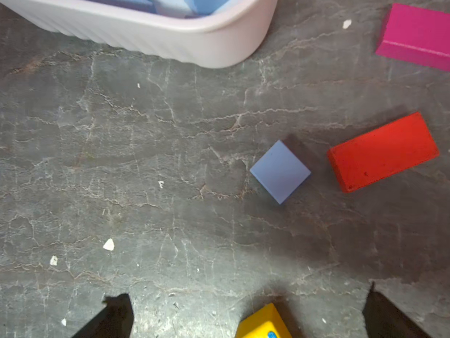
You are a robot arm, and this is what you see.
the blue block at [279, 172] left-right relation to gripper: Right
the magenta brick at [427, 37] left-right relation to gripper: Right
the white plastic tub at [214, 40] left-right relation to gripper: Left
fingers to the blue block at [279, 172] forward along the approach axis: 3 inches
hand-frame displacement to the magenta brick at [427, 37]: Right by 5 inches, up by 4 inches, forward by 5 inches
